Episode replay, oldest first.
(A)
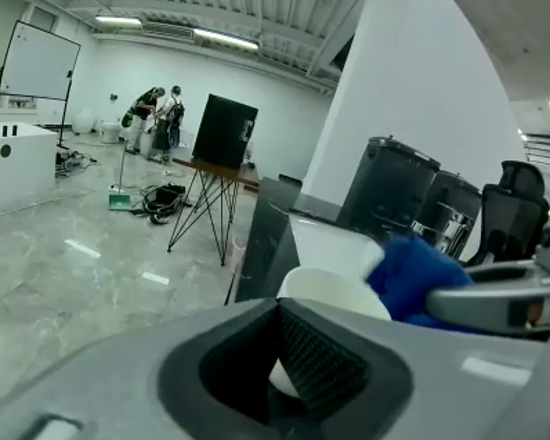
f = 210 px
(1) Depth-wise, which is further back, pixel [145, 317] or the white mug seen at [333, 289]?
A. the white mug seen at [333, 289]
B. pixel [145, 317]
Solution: B.
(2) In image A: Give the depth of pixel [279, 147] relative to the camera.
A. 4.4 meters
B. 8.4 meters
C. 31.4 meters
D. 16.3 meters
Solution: A.
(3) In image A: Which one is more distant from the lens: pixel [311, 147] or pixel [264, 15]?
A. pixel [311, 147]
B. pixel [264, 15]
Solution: A.
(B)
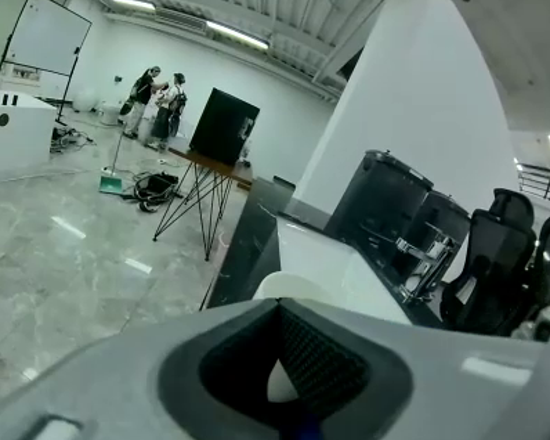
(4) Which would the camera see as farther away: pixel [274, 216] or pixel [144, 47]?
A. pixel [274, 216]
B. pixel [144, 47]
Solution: B.
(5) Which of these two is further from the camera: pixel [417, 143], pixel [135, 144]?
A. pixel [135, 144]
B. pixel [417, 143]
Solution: A.
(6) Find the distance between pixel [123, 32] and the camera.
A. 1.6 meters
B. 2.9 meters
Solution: B.
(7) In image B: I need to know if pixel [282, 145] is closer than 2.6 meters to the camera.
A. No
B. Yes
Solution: A.
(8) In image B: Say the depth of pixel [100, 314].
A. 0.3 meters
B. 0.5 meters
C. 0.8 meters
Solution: C.
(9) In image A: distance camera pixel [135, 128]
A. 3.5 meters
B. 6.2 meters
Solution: A.
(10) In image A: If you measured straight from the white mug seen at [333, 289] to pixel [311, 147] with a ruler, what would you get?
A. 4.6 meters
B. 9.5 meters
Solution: A.
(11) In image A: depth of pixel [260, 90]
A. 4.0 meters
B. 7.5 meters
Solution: A.
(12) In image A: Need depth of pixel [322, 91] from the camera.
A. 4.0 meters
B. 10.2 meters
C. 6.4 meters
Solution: A.
